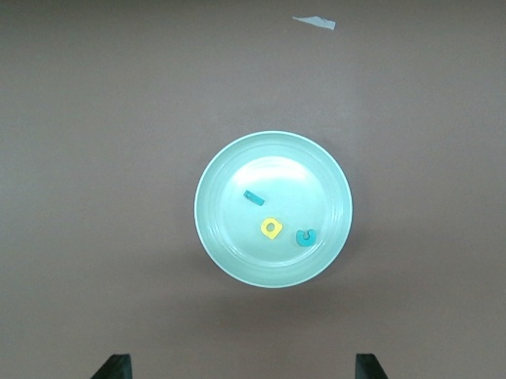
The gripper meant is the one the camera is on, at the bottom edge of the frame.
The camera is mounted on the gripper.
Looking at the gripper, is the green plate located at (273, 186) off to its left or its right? Right, judging by the image.
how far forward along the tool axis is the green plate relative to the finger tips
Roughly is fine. Approx. 33cm.
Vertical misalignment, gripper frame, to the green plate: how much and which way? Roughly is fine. Nudge it 8cm up.
